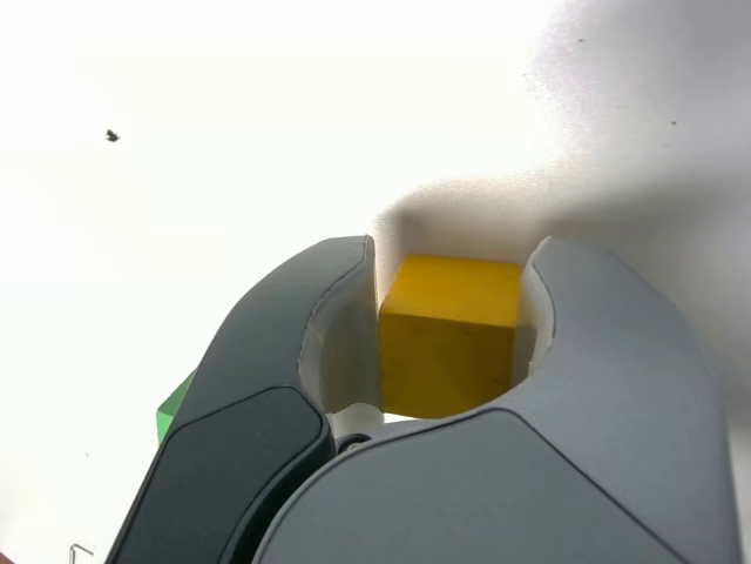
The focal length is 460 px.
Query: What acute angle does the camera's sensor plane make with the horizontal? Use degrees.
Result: ~33 deg.
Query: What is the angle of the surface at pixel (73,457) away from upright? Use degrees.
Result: ~90 deg.
